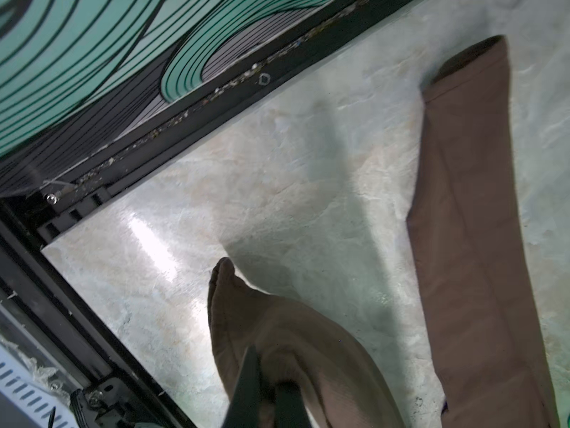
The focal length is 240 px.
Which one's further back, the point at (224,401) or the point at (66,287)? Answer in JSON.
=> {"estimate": "point at (224,401)"}
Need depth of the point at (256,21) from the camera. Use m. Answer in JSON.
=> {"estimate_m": 0.226}
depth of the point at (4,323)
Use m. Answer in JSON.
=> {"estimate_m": 0.226}
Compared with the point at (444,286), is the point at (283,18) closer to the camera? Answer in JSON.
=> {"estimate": true}
